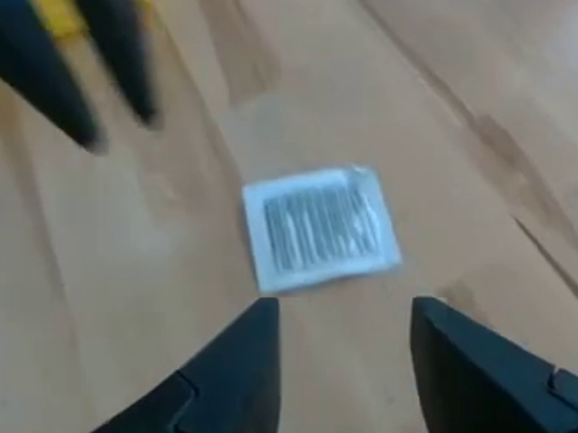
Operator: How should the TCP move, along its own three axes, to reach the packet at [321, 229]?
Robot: Left: 0.4 centimeters / down: 2.5 centimeters / forward: 12.3 centimeters
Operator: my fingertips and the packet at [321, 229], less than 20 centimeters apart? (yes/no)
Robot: Yes
